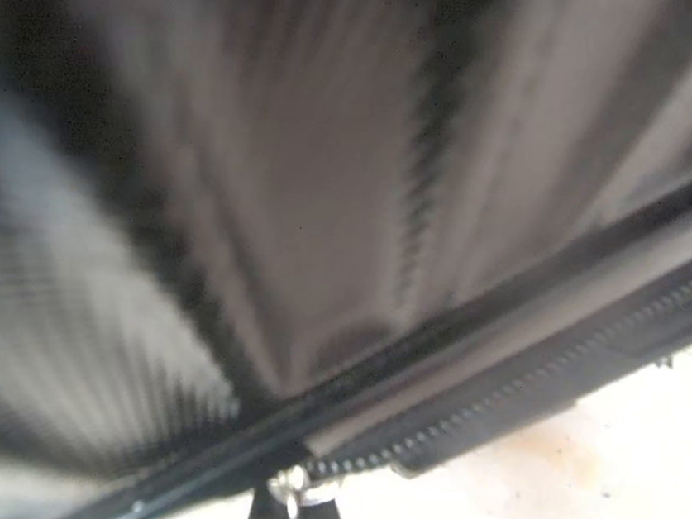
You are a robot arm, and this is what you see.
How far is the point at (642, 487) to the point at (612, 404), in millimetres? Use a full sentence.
The actual distance between the point at (642, 487) and the point at (612, 404) is close to 25 millimetres.
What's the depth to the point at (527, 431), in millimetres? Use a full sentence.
The point at (527, 431) appears at a camera distance of 207 millimetres.
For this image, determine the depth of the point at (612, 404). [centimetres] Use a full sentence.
The point at (612, 404) appears at a camera distance of 21.1 centimetres.
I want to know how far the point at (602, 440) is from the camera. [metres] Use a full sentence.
The distance between the lens and the point at (602, 440) is 0.207 metres.
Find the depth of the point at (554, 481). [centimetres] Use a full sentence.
The point at (554, 481) sits 20.1 centimetres from the camera.
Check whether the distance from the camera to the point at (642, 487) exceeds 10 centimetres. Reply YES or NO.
YES
